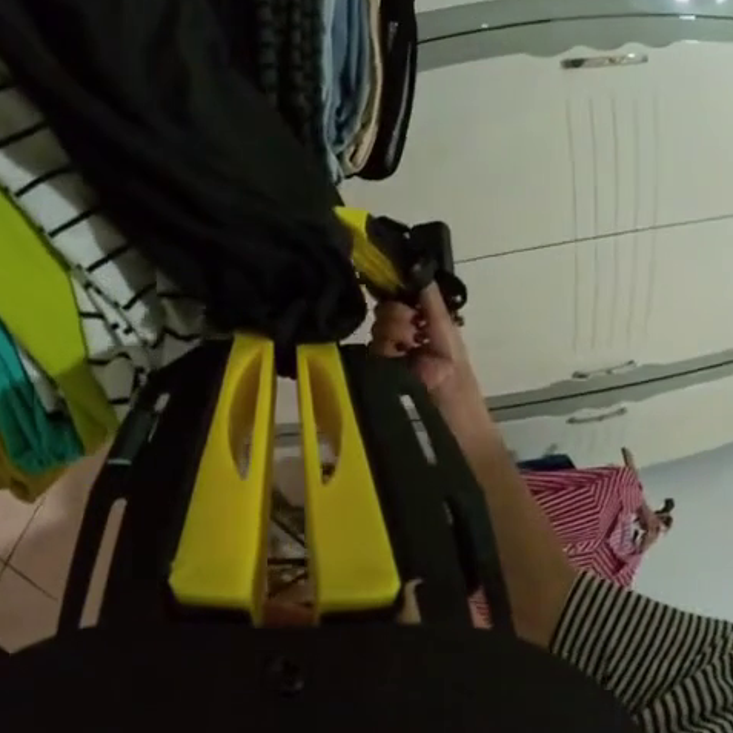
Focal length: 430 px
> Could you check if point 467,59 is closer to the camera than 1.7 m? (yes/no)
yes
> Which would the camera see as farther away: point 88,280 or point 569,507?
point 569,507
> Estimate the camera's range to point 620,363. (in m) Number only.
1.444
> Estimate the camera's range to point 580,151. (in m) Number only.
0.974
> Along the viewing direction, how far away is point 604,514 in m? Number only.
1.303
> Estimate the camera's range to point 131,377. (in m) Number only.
0.205
